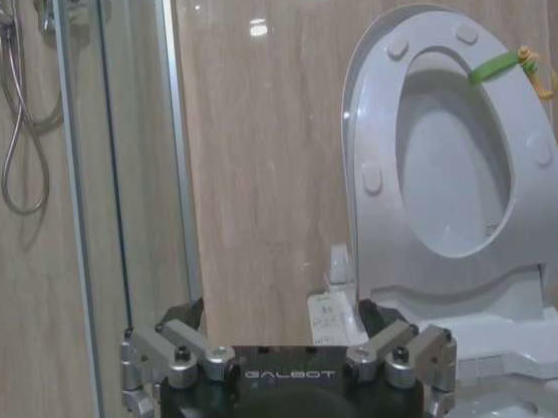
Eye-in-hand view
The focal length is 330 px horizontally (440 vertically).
Check which of the lid at (447, 152) and point (190, 254) is farther from the camera. Reply in plain English.
Answer: point (190, 254)
distance camera point (477, 267)
Reply in plain English.
Answer: Depth: 0.609 m.
Give me the range from the camera to point (39, 179). Reply in plain English.
Answer: 0.967 m or so.
Report the depth difference of point (8, 373) with respect to point (430, 222). Reply in plain English.
Answer: I'd say 0.283 m.
